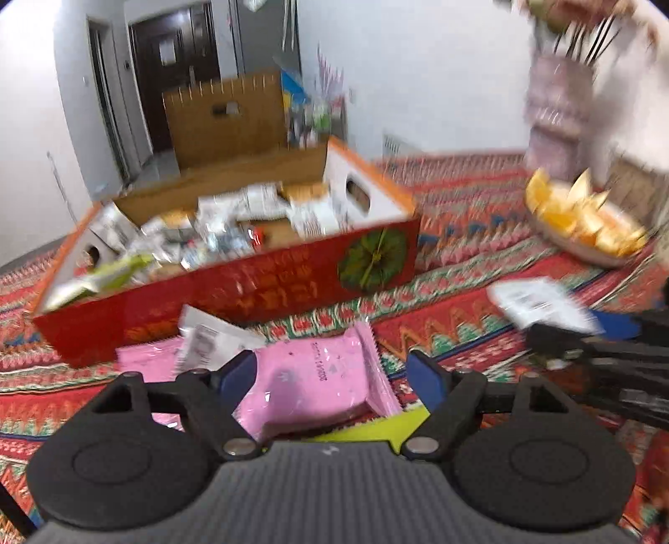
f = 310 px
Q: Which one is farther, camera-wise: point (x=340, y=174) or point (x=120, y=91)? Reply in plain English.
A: Between point (x=340, y=174) and point (x=120, y=91), the more distant from the lens is point (x=120, y=91).
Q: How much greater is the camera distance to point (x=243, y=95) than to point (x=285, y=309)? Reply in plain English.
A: The range offset of point (x=243, y=95) beyond point (x=285, y=309) is 24.3 inches.
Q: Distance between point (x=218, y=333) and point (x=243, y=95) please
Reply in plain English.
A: The 3D distance between point (x=218, y=333) and point (x=243, y=95) comes to 36.1 inches.
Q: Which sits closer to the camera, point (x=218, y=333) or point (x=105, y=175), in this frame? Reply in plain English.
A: Of point (x=105, y=175) and point (x=218, y=333), the one nearer the lens is point (x=218, y=333).
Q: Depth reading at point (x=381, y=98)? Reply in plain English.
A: From the lens, point (x=381, y=98) is about 49.1 inches away.
